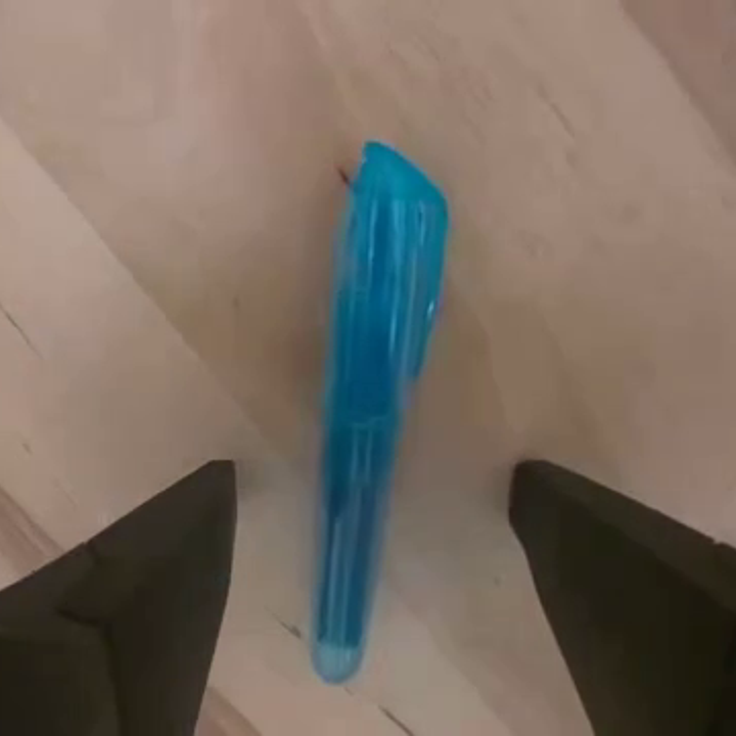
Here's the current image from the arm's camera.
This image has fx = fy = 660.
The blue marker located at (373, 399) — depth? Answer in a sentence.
The blue marker located at (373, 399) appears at a camera distance of 9.3 cm.
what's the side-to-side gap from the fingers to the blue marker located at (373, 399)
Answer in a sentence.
The arm's lateral step to align the jaws with the blue marker located at (373, 399) is 0.3 cm to the left.
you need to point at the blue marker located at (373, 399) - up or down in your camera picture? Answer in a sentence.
To point right at the blue marker located at (373, 399), the image-frame shift for the gripper is up.
